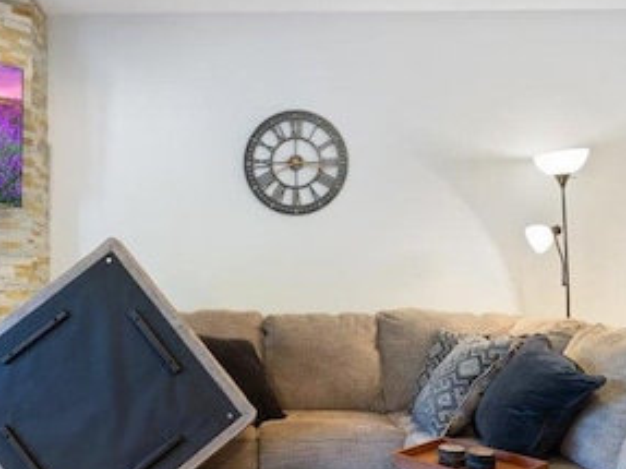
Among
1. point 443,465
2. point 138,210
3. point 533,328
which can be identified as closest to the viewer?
point 443,465

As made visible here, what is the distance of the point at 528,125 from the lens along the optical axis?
3.96m

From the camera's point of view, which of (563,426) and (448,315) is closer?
(563,426)

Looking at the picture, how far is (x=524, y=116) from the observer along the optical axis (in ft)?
13.0

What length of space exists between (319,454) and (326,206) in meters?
1.60

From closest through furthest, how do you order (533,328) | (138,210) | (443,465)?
1. (443,465)
2. (533,328)
3. (138,210)

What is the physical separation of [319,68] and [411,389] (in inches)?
75.3

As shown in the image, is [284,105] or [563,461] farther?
[284,105]

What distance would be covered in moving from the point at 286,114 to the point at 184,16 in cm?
82

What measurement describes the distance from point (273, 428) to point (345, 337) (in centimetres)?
74

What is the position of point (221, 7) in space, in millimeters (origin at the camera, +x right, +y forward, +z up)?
(-532, 3708, 1264)

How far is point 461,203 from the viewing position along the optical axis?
3.91 metres

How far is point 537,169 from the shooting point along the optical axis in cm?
393

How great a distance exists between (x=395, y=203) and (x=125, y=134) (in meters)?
1.64

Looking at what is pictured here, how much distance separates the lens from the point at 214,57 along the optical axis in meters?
3.79

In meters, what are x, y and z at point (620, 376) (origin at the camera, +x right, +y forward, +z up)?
(1.05, 2.28, -0.50)

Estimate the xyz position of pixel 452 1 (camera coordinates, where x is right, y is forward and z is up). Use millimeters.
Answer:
(748, 3775, 1268)

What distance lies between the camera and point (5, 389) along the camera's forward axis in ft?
7.92

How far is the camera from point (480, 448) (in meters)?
2.14

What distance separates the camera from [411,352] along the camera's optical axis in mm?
3285

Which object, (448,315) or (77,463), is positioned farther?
(448,315)

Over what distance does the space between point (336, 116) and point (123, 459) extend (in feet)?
7.62

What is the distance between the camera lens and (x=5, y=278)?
3226 millimetres
